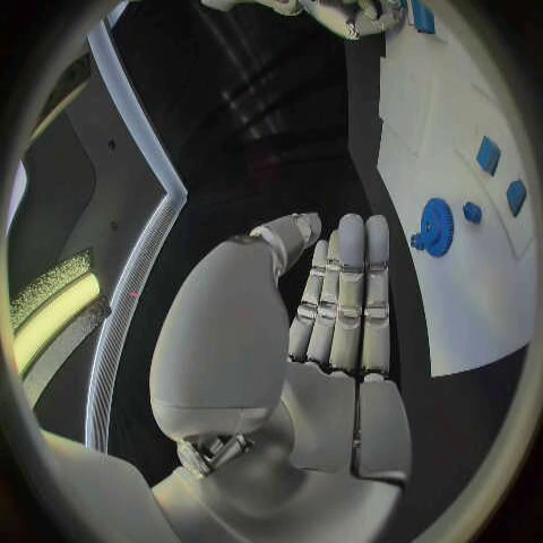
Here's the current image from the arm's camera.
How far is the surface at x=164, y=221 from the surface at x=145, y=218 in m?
0.23 m
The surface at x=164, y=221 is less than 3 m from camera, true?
Yes
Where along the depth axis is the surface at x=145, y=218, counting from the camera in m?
1.27 m
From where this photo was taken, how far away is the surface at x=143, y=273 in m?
1.21 m
